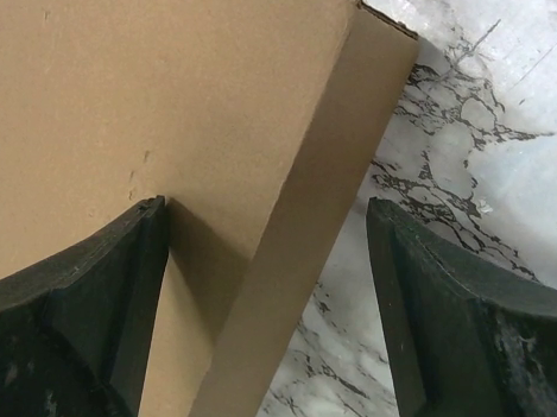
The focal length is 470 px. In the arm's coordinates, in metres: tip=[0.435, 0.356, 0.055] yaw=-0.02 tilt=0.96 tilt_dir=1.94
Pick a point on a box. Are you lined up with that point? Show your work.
Box: pixel (128, 62)
Where the gripper would land, going straight down: (274, 210)
Error right in the picture ≈ -0.044 m
Error up in the picture ≈ 0.049 m
Picture right, in the arm's axes = (cos(yaw), sin(yaw)) = (cos(-0.02), sin(-0.02)) = (1.000, -0.020)
Picture up, in the arm's axes = (-sin(yaw), cos(yaw)) = (0.020, 1.000)
Move = error right × picture right + error up × picture up = -0.044 × (1.000, -0.020) + 0.049 × (0.020, 1.000) = (-0.043, 0.050) m
New position = tip + move = (0.435, 0.356) + (-0.043, 0.050) = (0.392, 0.406) m
Distance to move = √((-0.043)² + 0.050²) = 0.066 m
Lined up (within 0.02 m)? 0.066 ≥ 0.02, so no
